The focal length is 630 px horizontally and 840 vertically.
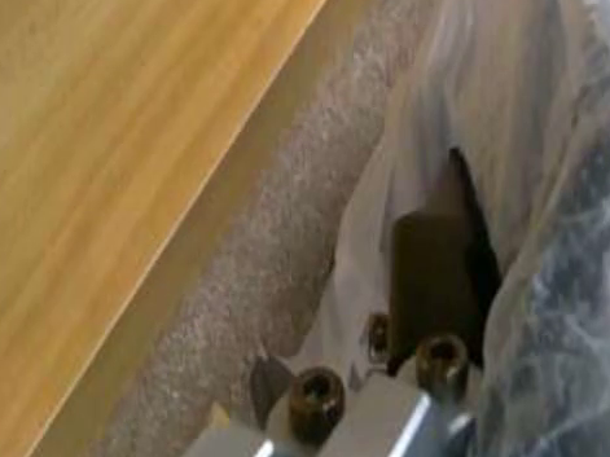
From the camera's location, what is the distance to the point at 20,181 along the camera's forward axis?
0.25 m

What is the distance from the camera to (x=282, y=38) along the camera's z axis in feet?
0.92

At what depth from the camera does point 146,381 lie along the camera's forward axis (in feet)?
1.10

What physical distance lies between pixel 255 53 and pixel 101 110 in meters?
0.06

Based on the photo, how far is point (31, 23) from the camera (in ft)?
0.87

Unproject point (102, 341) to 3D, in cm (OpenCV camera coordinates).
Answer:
(-7.2, 3.1, 24.7)

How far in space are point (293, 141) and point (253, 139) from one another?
0.07 metres

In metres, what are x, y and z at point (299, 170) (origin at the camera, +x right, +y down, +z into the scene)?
(-0.002, -0.025, 0.365)

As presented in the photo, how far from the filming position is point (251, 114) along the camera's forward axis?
0.901 feet

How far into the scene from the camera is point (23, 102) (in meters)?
0.26

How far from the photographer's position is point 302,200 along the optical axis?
362 millimetres

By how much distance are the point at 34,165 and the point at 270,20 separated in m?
0.10

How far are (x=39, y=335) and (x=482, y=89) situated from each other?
0.580 ft

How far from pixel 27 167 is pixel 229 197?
9.3 cm

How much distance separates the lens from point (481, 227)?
13.0cm

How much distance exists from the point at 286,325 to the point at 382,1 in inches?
6.46

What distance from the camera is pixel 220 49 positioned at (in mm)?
274

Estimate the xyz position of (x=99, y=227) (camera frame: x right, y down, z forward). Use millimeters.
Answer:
(-76, -1, 253)
